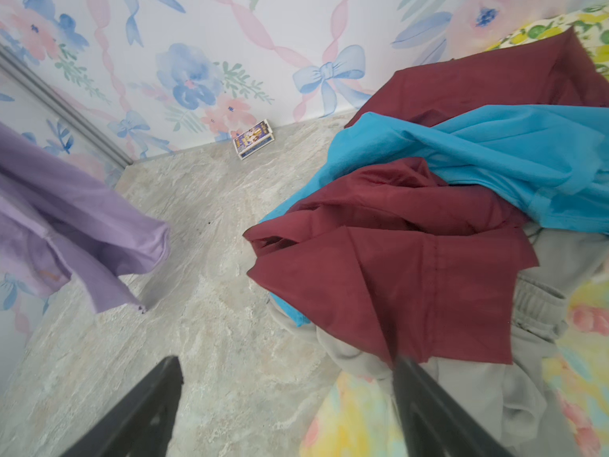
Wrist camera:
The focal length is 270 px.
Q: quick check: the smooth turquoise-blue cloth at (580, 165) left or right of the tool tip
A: Right
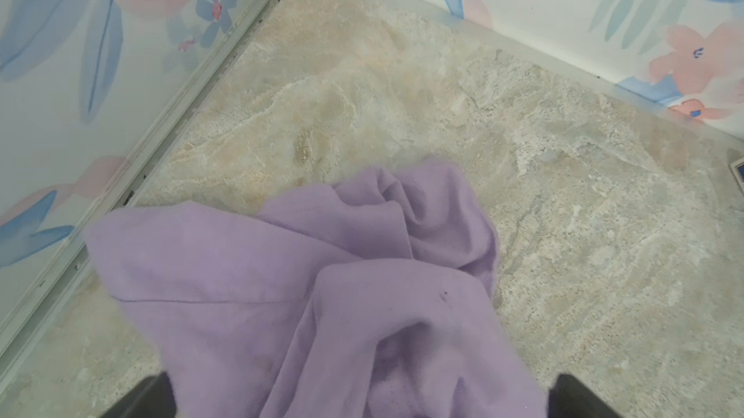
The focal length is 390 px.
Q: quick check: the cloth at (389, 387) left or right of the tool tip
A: Right
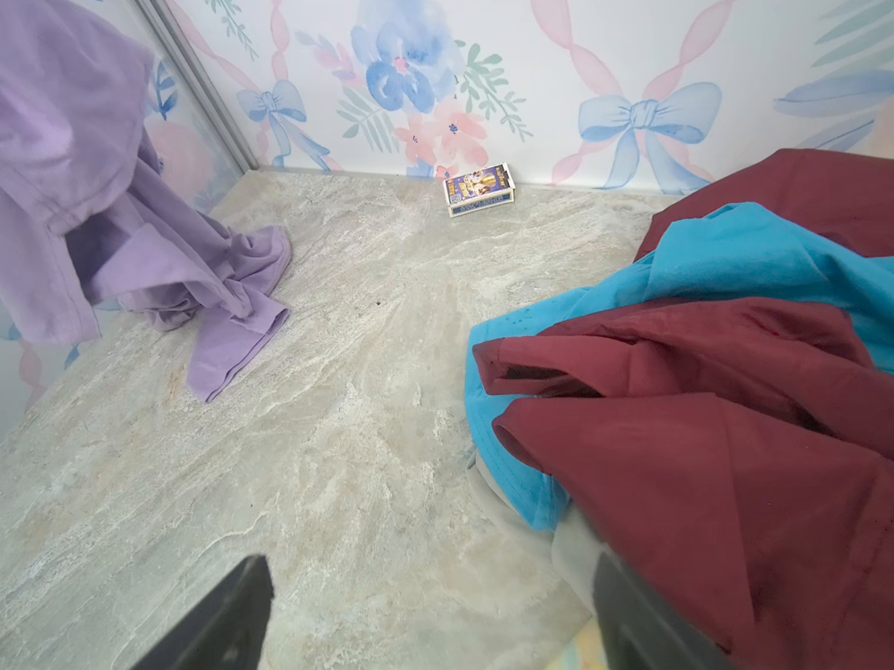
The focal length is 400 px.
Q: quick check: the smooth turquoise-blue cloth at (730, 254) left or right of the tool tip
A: Right
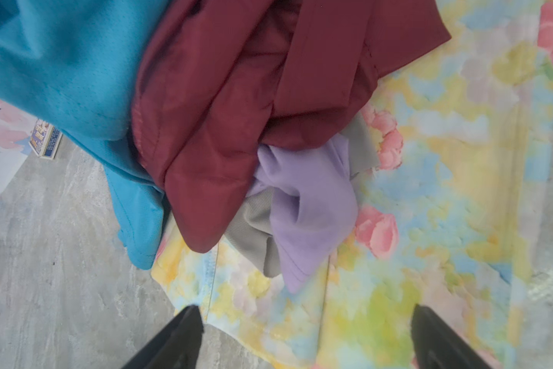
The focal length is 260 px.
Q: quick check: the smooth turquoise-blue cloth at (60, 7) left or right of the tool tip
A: Left
